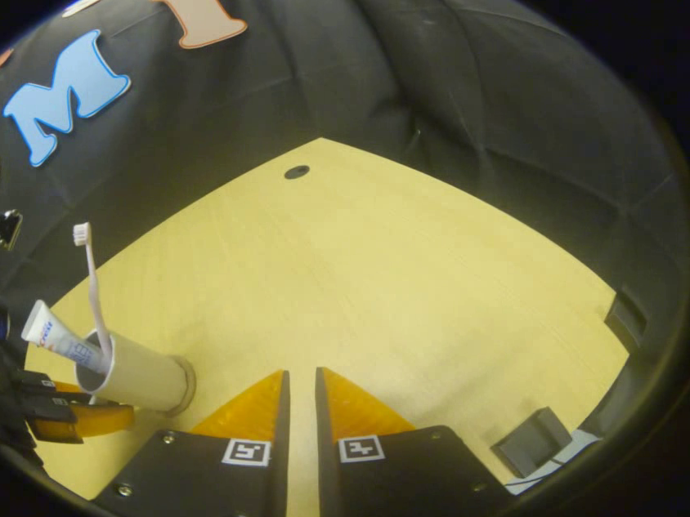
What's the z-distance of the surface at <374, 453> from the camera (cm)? about 6.3 centimetres
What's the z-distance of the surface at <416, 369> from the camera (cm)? about 20.4 centimetres
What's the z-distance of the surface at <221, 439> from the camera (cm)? about 6.2 centimetres
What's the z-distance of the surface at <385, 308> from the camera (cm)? about 25.6 centimetres
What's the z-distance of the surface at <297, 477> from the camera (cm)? about 14.1 centimetres
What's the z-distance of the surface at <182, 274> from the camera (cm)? about 36.0 centimetres
